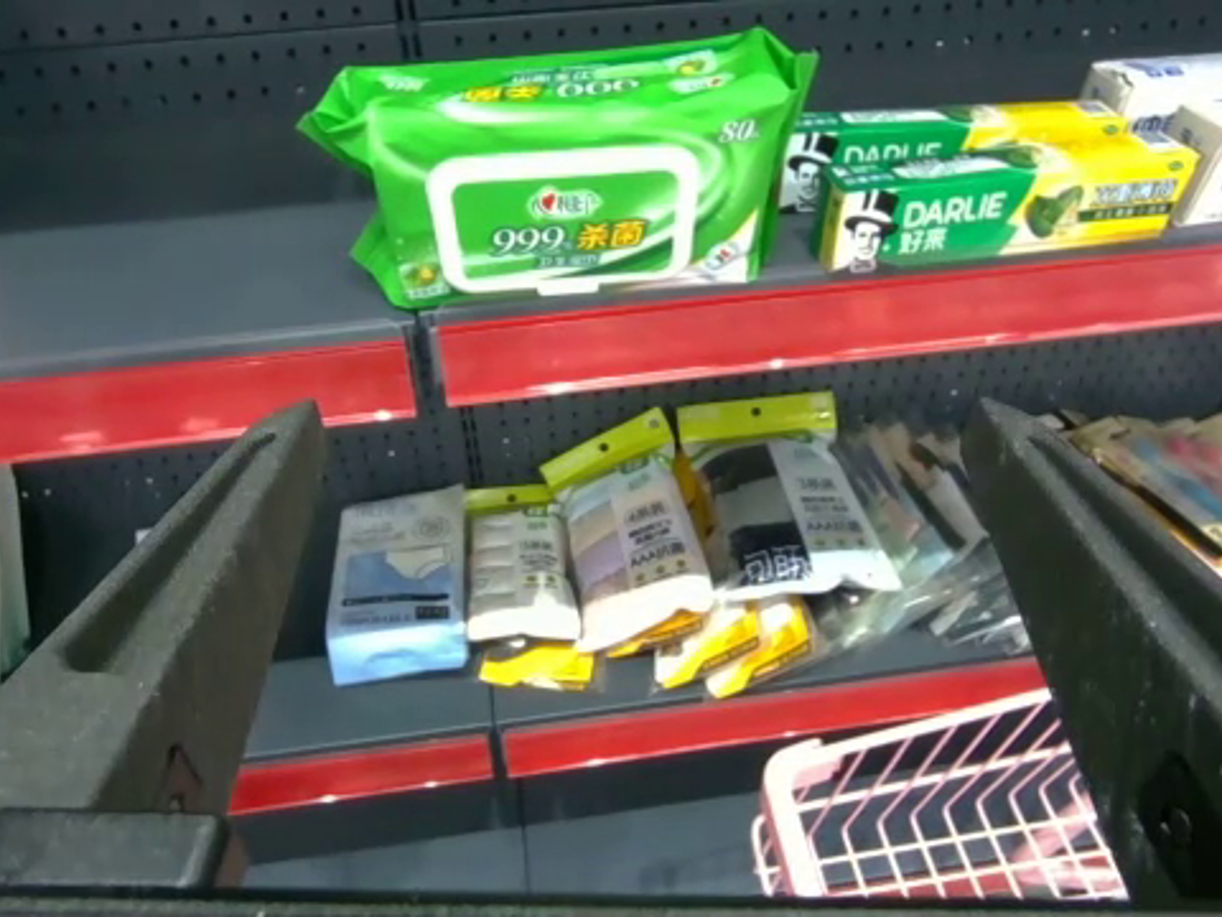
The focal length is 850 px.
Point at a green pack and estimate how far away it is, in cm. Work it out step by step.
Position in the image: (574, 169)
Edges: (554, 56), (576, 291)
Span in the image = √((576 − 554)² + (291 − 56)²) = 236 px
Actual span ≈ 10.4 cm
Distance = focal length × actual span ÷ span in the image = 850 × 10.4 ÷ 236 = 37.5 cm
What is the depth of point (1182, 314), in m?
0.46
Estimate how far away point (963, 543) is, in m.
0.78
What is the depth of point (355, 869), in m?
0.97
